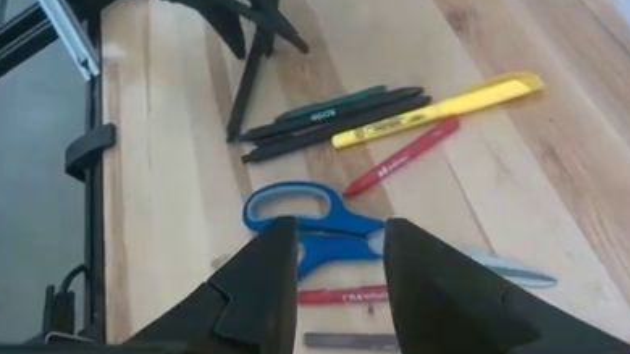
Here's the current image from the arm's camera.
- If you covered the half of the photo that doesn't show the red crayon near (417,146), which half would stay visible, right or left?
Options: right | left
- right
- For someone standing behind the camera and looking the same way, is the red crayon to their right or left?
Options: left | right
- right
